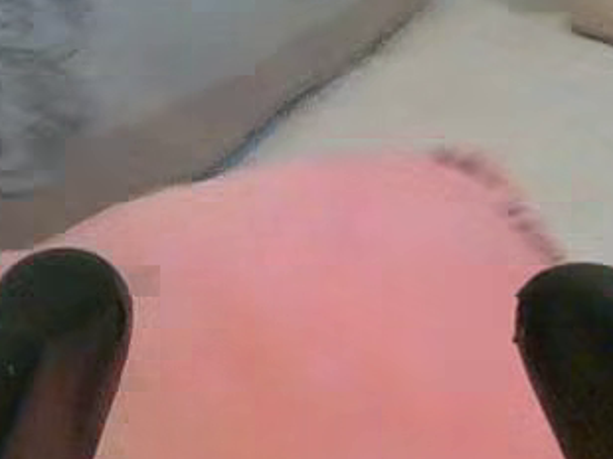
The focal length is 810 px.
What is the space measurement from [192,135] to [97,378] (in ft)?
1.574

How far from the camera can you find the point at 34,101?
0.431 m

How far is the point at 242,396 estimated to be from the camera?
0.859 ft

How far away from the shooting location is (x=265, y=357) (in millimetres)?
273

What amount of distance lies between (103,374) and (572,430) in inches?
2.21

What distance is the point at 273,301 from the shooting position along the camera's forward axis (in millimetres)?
292

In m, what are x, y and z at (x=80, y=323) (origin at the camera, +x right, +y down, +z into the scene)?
(-0.025, 0.010, 0.088)

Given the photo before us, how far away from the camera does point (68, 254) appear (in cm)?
10.3

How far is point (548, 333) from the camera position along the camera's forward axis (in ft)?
0.332

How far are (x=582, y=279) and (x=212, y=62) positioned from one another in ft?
1.688

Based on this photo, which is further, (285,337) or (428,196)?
(428,196)

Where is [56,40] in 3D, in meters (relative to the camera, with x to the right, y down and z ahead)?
(-0.140, -0.106, 0.446)

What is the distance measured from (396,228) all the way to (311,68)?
1.467 feet

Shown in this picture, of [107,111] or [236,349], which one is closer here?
[236,349]

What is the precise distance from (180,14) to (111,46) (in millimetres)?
80

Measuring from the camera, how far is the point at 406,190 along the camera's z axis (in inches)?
13.39

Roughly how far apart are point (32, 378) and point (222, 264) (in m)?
0.237

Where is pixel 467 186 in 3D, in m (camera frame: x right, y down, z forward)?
(0.067, -0.017, 0.341)

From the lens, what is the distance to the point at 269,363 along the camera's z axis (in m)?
0.270

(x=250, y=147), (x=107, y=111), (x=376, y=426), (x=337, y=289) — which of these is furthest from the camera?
(x=250, y=147)

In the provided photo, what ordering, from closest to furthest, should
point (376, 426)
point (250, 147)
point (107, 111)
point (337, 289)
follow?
point (376, 426)
point (337, 289)
point (107, 111)
point (250, 147)

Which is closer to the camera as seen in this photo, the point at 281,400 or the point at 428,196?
the point at 281,400

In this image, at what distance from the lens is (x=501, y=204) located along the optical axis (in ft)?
1.085
